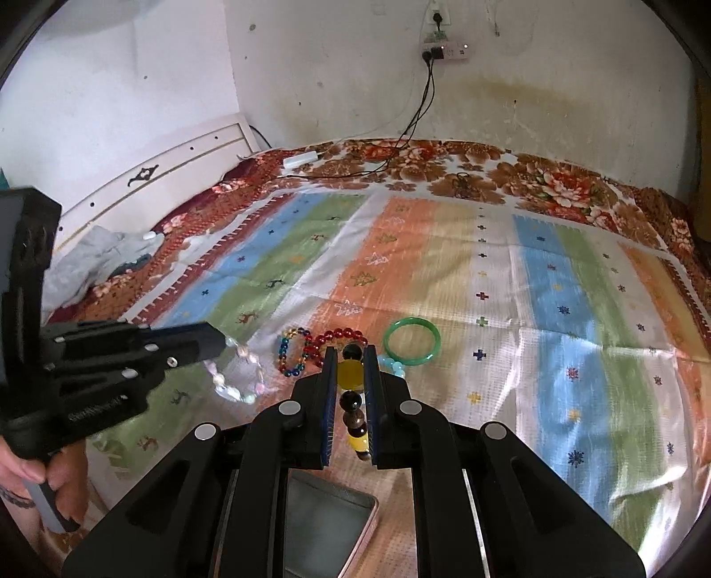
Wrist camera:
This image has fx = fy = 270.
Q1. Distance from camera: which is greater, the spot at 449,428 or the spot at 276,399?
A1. That would be the spot at 276,399.

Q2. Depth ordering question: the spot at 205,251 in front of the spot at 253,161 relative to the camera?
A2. yes

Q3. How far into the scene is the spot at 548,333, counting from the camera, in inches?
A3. About 11.7 inches.

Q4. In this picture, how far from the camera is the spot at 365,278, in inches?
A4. Roughly 17.3 inches from the viewpoint.

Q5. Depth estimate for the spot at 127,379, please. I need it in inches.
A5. Depth: 3.0 inches.

